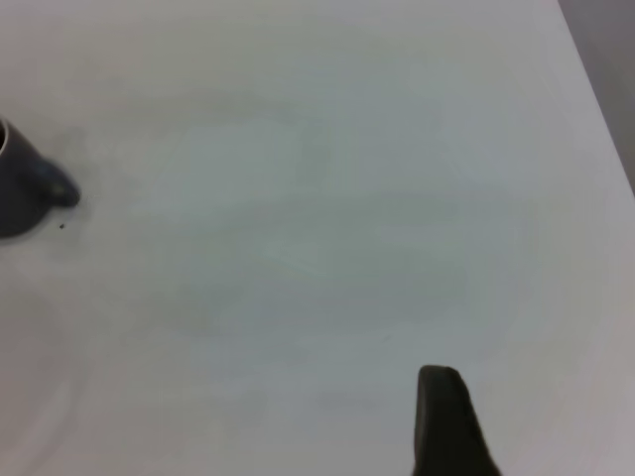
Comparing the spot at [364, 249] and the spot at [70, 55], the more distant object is the spot at [70, 55].
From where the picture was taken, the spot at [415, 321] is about 49.9 centimeters away.
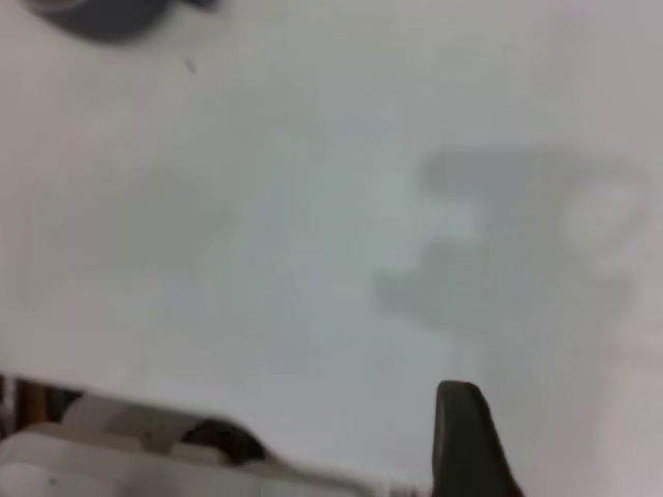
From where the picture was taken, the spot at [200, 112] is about 43.0 centimeters away.
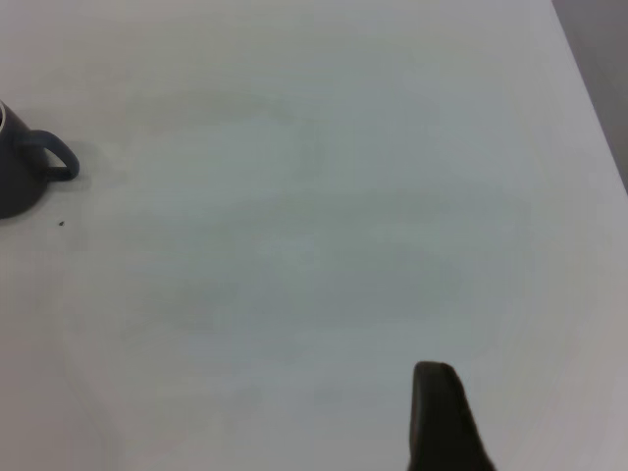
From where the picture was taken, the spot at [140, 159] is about 58.4 centimeters away.
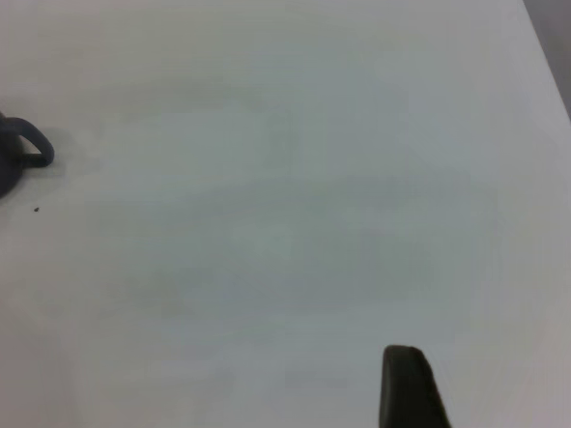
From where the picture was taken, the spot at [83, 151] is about 58.1 centimeters away.
